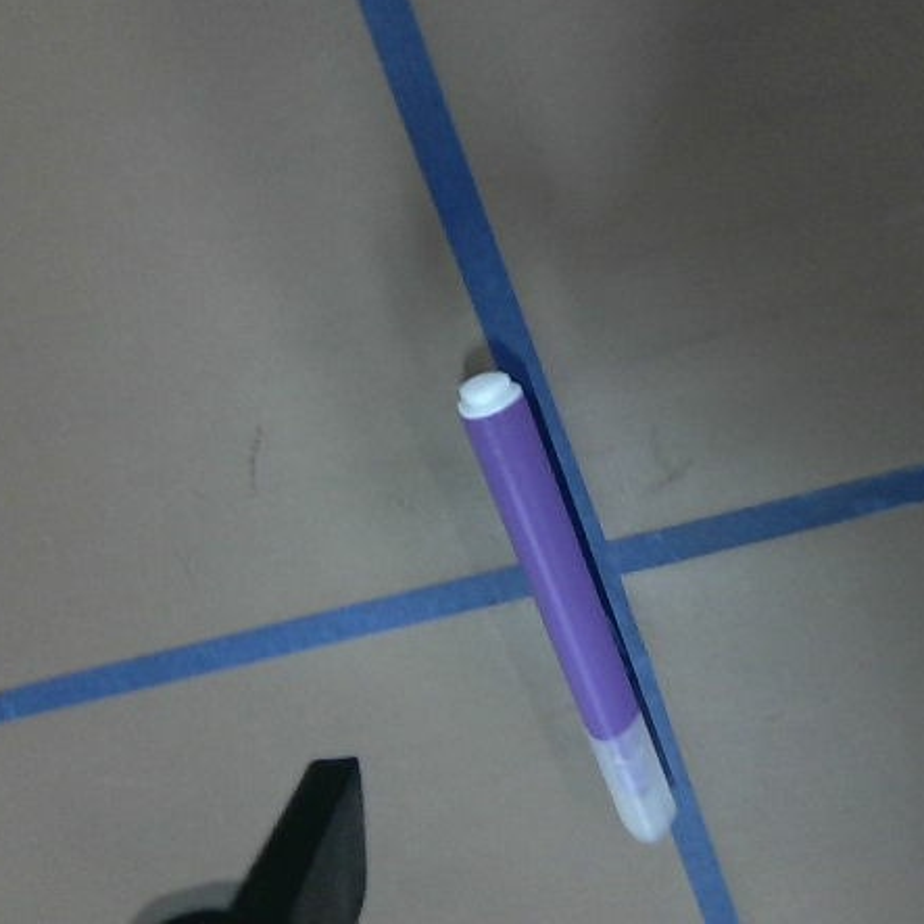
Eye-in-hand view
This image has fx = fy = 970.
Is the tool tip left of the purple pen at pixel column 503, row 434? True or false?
false
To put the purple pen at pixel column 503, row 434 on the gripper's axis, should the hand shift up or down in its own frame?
In the gripper's frame, pointing straight at the purple pen at pixel column 503, row 434 requires the gripper to move up.
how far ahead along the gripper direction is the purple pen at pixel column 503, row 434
Measured along the approach axis, the fingertips are short of the purple pen at pixel column 503, row 434 by 50 millimeters.
